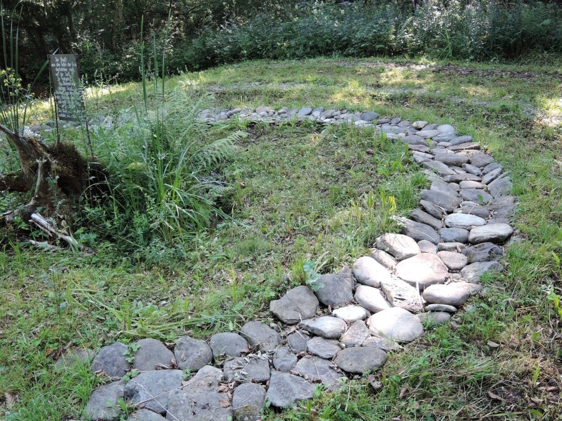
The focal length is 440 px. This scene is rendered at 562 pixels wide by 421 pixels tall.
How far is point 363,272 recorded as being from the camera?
9.82ft

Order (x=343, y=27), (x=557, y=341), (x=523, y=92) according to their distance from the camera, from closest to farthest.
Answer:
(x=557, y=341)
(x=523, y=92)
(x=343, y=27)

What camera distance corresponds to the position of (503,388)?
2.14 meters

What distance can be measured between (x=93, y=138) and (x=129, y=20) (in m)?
11.1

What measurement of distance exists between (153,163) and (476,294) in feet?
8.81

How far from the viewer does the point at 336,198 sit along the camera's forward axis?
3.90m

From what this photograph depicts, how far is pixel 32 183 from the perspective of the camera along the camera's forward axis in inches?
144

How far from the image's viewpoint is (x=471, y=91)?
21.2ft

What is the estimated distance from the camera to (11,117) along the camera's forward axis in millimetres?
4020

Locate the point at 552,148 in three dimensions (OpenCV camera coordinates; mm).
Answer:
(2740, -623, 4434)

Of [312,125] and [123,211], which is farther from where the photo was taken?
[312,125]

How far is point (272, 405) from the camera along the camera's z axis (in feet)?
6.97

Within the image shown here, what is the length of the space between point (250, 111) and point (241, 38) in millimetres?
5677

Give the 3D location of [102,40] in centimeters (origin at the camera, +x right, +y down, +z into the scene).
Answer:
(-500, -475, 1229)

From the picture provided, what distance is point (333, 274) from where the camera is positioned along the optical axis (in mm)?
2963

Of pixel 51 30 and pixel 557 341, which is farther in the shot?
pixel 51 30

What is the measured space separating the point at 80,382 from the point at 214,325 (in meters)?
0.77

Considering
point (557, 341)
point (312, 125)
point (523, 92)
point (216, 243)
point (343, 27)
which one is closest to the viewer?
point (557, 341)

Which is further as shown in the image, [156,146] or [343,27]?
[343,27]

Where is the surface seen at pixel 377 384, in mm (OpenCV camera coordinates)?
(480, 863, 2174)

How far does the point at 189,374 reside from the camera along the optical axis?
2297 millimetres

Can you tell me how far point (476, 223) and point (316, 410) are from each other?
7.10ft
